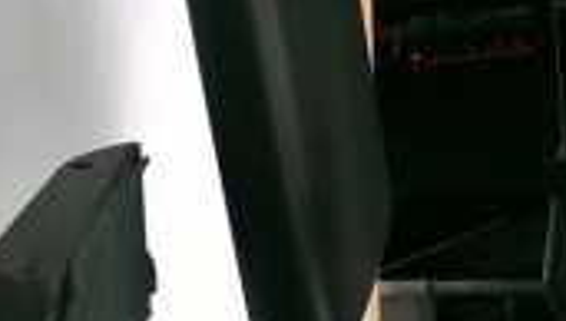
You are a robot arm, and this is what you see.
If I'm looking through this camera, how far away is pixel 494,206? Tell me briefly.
Approximately 189.4 centimetres.
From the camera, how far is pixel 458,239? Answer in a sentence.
It's 191.8 centimetres away.
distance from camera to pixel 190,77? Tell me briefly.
29.1 centimetres or so.
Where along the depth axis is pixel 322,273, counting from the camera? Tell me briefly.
9.6 centimetres or so.
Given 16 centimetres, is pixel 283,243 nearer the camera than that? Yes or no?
yes
